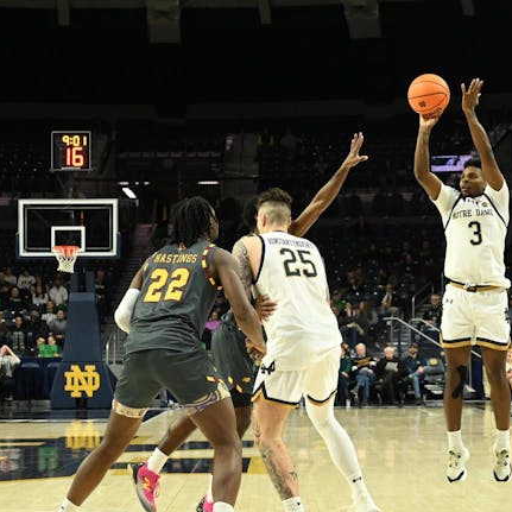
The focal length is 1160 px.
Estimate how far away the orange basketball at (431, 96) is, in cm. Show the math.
Endpoints: (428, 73), (428, 119)
Actual size ≈ 31.8 cm
Apparent size = 119 − 73 = 46 px
Depth = focal length × actual size / apparent size = 1160 × 31.8 / 46 = 801.9 cm
